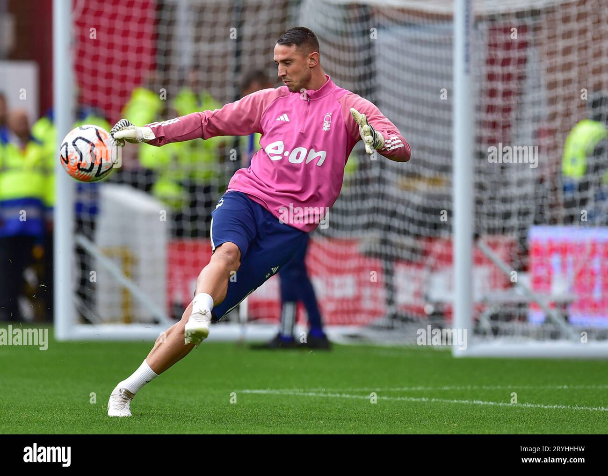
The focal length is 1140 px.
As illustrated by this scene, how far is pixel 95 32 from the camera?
1364 cm

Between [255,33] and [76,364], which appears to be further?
[255,33]

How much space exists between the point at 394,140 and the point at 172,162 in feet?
25.8

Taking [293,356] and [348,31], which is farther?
[348,31]

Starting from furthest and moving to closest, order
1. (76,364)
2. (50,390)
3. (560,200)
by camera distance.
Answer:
1. (560,200)
2. (76,364)
3. (50,390)

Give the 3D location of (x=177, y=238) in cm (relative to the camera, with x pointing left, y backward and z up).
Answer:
(159, -1427, 0)

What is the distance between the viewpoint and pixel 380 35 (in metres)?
13.5

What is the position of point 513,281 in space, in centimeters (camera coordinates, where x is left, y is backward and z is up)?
(-198, -1080, -41)

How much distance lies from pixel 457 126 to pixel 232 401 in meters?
4.39

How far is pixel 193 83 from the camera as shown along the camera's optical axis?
45.6 ft

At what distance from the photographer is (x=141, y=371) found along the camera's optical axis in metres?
6.32

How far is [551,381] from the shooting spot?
28.5ft

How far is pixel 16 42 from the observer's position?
66.8ft

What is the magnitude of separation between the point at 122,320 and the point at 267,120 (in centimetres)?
765

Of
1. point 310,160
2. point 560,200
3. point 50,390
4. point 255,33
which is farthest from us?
point 255,33

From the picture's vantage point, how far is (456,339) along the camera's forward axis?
34.9 ft

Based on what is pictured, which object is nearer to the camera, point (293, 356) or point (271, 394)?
point (271, 394)

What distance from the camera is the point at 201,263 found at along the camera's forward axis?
45.7 feet

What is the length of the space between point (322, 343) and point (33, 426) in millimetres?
5470

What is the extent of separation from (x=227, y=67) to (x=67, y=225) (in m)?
5.97

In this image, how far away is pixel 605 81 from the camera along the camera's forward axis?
38.4ft

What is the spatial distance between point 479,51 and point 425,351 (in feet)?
10.6

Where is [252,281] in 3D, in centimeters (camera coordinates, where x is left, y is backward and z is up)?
(29, -643, -24)
